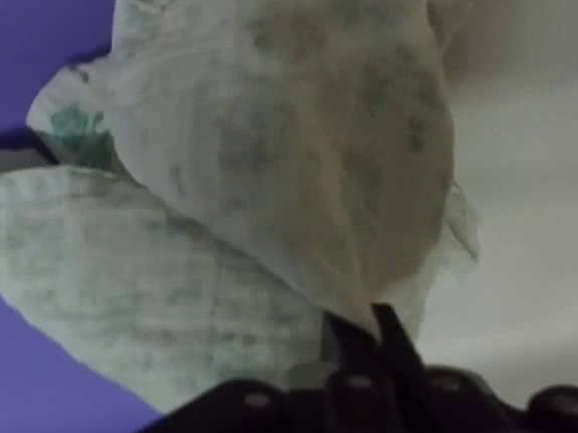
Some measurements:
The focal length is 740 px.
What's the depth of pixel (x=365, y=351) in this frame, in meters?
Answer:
~0.143 meters
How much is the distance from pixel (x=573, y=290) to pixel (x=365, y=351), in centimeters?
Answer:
~21.5 centimeters
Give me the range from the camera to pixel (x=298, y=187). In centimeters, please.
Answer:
~16.5 centimeters
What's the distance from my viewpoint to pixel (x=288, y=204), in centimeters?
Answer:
~16.3 centimeters
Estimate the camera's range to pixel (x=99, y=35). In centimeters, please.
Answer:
~24.4 centimeters
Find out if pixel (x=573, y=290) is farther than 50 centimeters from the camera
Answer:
no
